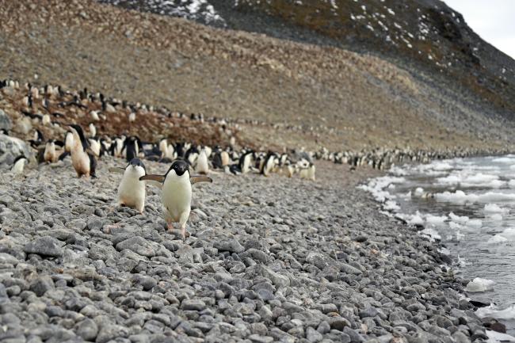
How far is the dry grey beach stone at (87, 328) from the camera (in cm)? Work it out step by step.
Edges: (75, 329), (98, 329)
Actual span ≈ 15.5 cm
Apparent span = 98 - 75 = 23 px
Focal length ≈ 490 px
Distance from the camera = focal length * actual span / apparent span = 490 * 15.5 / 23 = 330.2 cm
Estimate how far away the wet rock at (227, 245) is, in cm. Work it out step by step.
Edges: (213, 245), (244, 247)
Actual span ≈ 37.9 cm
Apparent span = sqrt((244 - 213)^2 + (247 - 245)^2) = 31 px
Distance from the camera = focal length * actual span / apparent span = 490 * 37.9 / 31 = 599.1 cm
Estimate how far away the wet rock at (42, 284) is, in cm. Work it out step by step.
Edges: (32, 291), (51, 278)
Actual span ≈ 17.4 cm
Apparent span = sqrt((51 - 32)^2 + (291 - 278)^2) = 23 px
Distance from the camera = focal length * actual span / apparent span = 490 * 17.4 / 23 = 370.7 cm
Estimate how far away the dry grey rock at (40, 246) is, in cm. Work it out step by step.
Edges: (24, 245), (63, 252)
Actual span ≈ 35.2 cm
Apparent span = sqrt((63 - 24)^2 + (252 - 245)^2) = 40 px
Distance from the camera = focal length * actual span / apparent span = 490 * 35.2 / 40 = 431.2 cm
